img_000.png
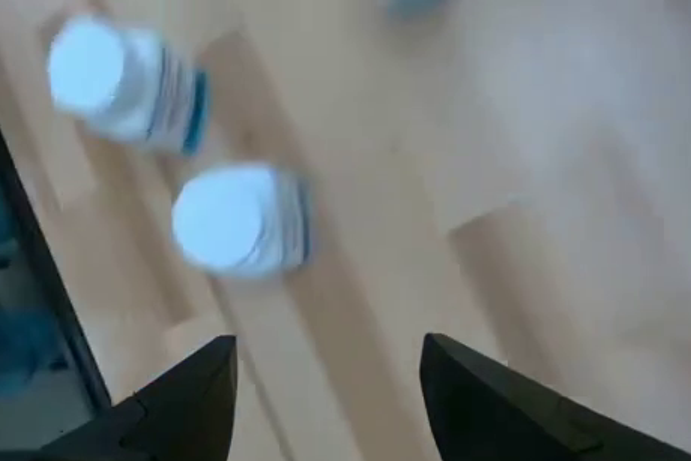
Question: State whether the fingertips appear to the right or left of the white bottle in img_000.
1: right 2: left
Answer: 1

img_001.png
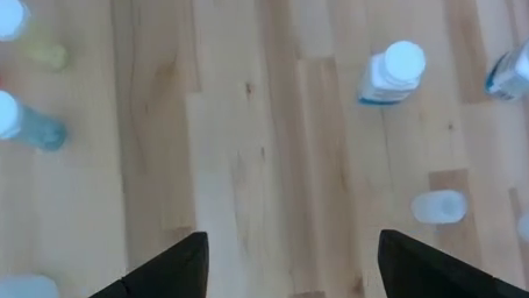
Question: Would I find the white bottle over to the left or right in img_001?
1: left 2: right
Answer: 2

